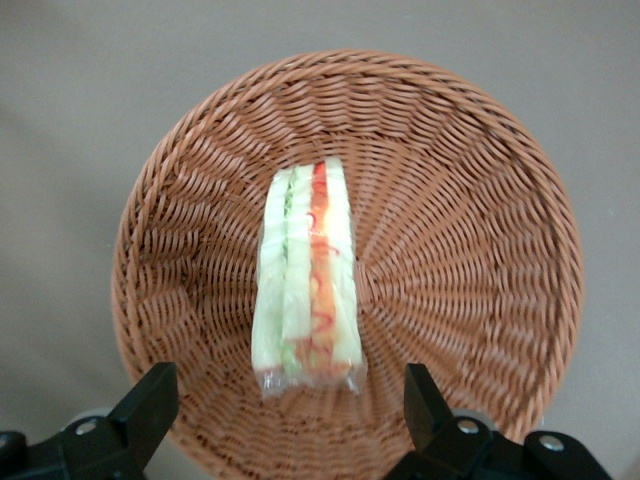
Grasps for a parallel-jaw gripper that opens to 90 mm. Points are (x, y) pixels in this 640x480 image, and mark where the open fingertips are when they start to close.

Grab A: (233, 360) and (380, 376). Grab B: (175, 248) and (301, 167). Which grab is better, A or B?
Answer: A

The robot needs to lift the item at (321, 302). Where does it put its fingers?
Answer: [[244, 376], [382, 281]]

